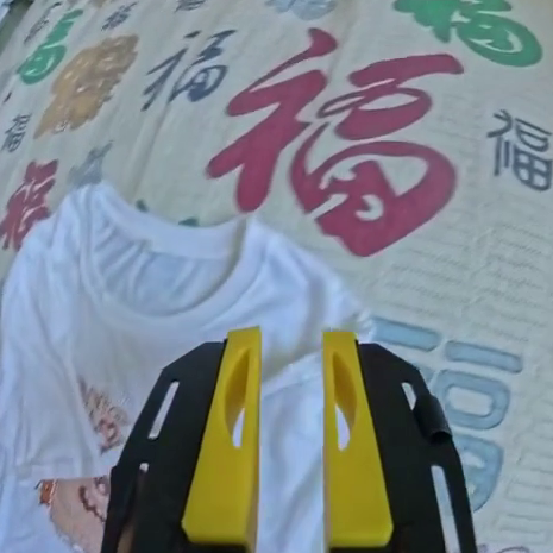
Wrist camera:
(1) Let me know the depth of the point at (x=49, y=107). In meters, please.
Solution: Approximately 0.364 m
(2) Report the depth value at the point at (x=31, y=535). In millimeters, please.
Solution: Approximately 271 mm
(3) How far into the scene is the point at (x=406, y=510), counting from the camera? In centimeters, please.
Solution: Approximately 5.3 cm
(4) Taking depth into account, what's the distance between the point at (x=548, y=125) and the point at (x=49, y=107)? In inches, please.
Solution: Approximately 21.3 in
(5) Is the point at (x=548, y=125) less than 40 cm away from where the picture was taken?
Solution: Yep
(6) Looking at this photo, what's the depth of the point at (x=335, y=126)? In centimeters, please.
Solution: Approximately 23.7 cm
